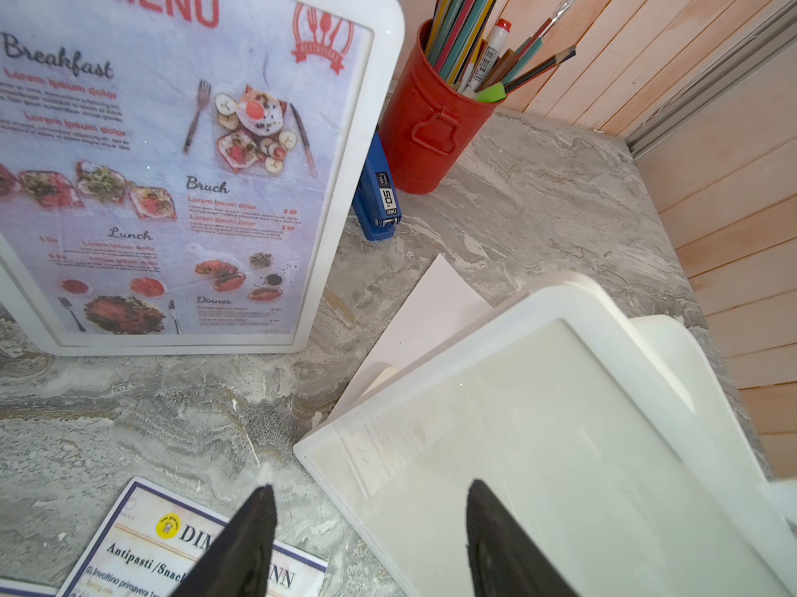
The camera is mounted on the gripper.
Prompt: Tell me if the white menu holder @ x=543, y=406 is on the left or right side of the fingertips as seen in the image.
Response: Right

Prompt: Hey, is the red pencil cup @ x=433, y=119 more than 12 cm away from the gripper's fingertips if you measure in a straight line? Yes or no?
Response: Yes

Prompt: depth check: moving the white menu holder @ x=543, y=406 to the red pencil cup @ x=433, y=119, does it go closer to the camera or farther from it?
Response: Farther

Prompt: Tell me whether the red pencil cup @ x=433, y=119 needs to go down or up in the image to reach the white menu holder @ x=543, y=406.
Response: Down

